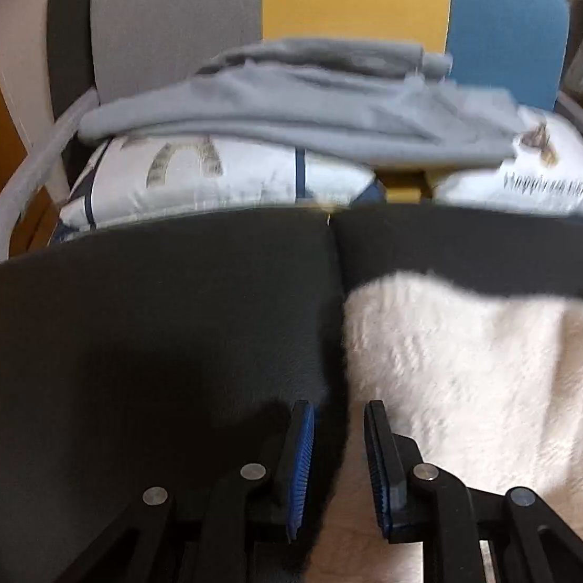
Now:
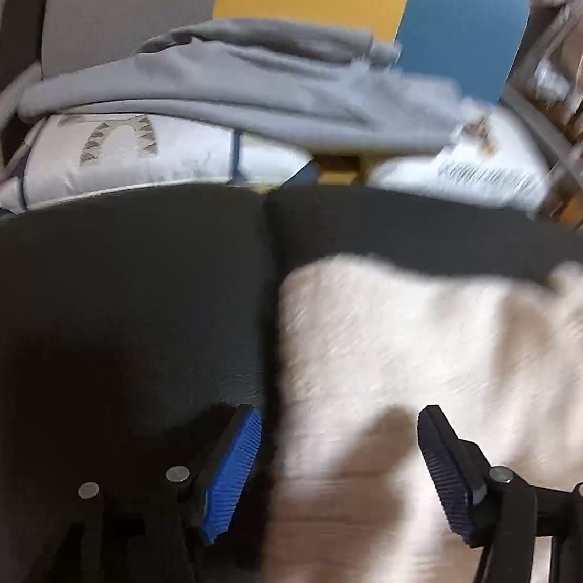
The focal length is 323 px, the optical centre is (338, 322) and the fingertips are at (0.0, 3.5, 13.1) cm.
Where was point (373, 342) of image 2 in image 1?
[434, 362]
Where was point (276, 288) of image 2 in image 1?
[340, 305]
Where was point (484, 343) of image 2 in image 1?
[543, 362]
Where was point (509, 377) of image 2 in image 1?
[568, 397]
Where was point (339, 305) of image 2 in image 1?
[402, 324]
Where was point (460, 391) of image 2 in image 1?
[520, 411]
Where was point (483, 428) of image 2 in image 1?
[540, 449]
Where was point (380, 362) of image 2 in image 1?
[441, 382]
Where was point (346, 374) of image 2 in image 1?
[408, 394]
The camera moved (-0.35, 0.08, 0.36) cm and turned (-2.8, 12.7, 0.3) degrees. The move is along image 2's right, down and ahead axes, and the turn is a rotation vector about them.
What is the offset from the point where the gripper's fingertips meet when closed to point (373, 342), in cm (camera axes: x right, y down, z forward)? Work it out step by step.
In image 1: (434, 362)
Lens distortion: too large to triangulate
Estimated depth: about 14.7 cm
Right of the camera = (x - centre x) * depth / focal length = (373 - 338) * 14.7 / 323 = 1.6 cm
Down from the camera = (y - centre y) * depth / focal length = (342 - 322) * 14.7 / 323 = 0.9 cm
Offset = (right, down, depth) - fingertips = (1.6, 0.9, 14.7) - (0.0, 3.5, 13.1) = (1.6, -2.6, 1.6) cm
Would the fingertips close on that exact spot? no
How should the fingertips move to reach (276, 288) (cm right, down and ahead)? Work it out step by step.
In image 1: (340, 305)
Lens distortion: small
Corrected for the turn = (340, 305) rotated by (2.8, -12.7, -0.3) degrees = (267, 289)
Parallax in x = 267 - 276 = -9 px, too small to triangulate
Estimated depth: about 17.3 cm
Right of the camera = (x - centre x) * depth / focal length = (276 - 338) * 17.3 / 323 = -3.3 cm
Down from the camera = (y - centre y) * depth / focal length = (288 - 322) * 17.3 / 323 = -1.8 cm
Offset = (right, down, depth) - fingertips = (-3.3, -1.8, 17.3) - (0.0, 3.5, 13.1) = (-3.3, -5.3, 4.2) cm
Would the fingertips close on that exact spot? no
